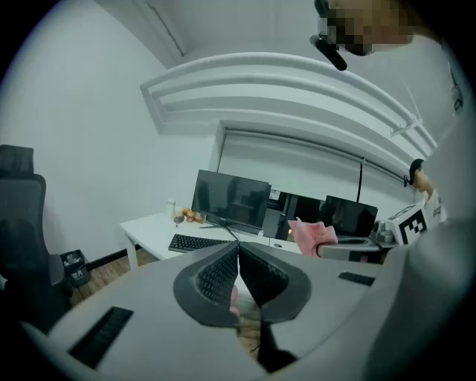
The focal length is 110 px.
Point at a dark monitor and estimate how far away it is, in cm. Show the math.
Pixel: (233, 199)
Edges: (226, 221), (235, 177)
Apparent size = sqrt((235 - 226)^2 + (221 - 177)^2) = 45 px
Actual size: about 36.2 cm
Depth = focal length * actual size / apparent size = 110 * 36.2 / 45 = 88.5 cm
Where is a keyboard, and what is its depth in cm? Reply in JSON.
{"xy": [182, 244], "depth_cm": 56.6}
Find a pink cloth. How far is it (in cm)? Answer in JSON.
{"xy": [309, 236], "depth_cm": 17.2}
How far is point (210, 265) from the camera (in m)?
0.064
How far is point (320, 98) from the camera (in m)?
0.746
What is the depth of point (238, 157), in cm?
126.6
